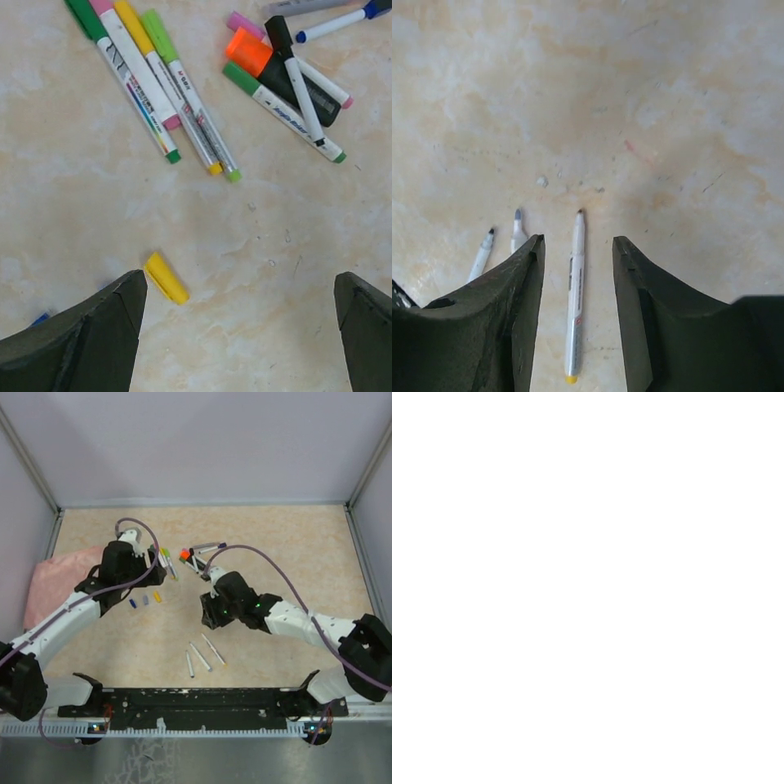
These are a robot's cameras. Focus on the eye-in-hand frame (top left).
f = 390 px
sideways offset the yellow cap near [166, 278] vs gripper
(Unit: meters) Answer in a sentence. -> The lateral move that lines the hand up with the yellow cap near [166, 278] is 0.053 meters left.
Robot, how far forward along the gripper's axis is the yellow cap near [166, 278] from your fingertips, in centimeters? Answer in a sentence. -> The remaining forward travel before the fingers are even with the yellow cap near [166, 278] is 7.1 centimeters.
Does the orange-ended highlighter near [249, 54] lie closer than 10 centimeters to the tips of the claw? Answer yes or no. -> No.
